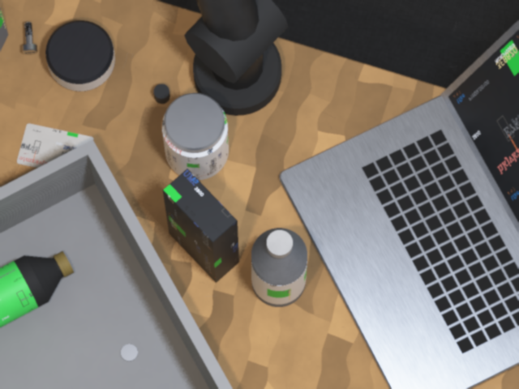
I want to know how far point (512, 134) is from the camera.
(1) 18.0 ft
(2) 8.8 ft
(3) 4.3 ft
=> 2
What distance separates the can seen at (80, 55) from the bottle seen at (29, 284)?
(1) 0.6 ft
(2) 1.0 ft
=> 2
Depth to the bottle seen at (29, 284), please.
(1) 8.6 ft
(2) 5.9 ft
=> 1
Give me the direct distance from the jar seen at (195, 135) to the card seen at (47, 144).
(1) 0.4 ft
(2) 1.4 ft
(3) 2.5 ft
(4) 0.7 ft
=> 4
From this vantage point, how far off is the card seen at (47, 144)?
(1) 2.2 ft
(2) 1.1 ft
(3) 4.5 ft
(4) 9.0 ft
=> 4
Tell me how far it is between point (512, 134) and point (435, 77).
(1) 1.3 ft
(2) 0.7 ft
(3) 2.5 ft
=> 3
